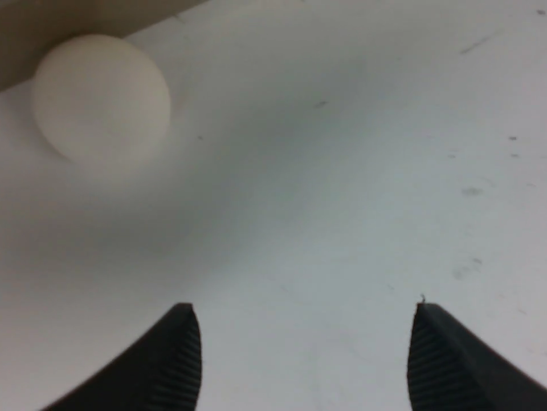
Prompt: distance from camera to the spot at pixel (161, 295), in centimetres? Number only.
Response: 17.2

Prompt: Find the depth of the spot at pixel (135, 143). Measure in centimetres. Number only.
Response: 15.8

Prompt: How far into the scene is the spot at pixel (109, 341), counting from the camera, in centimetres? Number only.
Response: 16.6

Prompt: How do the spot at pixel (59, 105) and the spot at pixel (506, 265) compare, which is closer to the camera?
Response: spot at pixel (59, 105)

